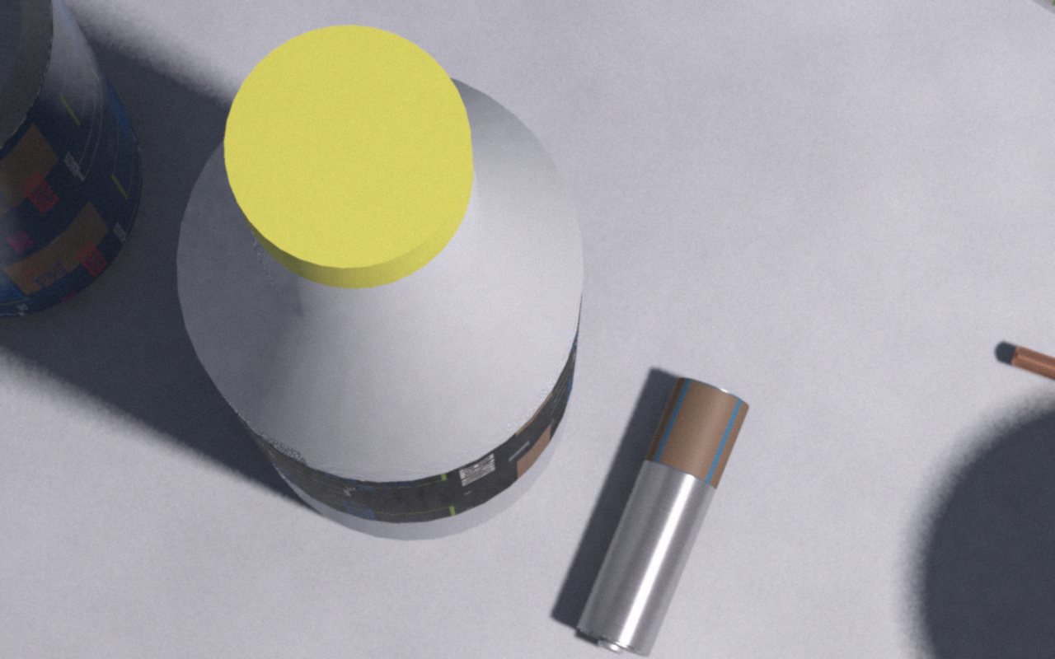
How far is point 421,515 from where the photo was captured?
1.969 ft

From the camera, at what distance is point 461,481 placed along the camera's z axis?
1.841 feet

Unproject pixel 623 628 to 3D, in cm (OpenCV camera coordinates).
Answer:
(1.7, 5.4, 63.7)

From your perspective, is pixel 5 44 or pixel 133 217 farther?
pixel 133 217

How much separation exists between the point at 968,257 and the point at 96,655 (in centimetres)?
17.8

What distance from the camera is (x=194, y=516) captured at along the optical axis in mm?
654

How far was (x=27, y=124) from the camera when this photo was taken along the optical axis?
53.6cm

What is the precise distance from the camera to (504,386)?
0.509 m

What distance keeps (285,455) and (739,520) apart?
13.7 cm

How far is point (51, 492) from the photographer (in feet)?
2.149

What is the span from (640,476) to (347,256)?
225 millimetres

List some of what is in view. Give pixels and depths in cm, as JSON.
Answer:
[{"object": "battery", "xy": [663, 517], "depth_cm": 64.0}]

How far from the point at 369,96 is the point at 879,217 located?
0.247 m

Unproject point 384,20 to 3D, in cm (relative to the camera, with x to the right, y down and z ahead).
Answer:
(-2.7, -5.8, 66.7)

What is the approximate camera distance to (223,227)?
49.6 cm

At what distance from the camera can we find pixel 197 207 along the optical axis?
515mm

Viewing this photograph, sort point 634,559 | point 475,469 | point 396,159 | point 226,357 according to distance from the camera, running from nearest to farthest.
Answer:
point 396,159, point 226,357, point 475,469, point 634,559
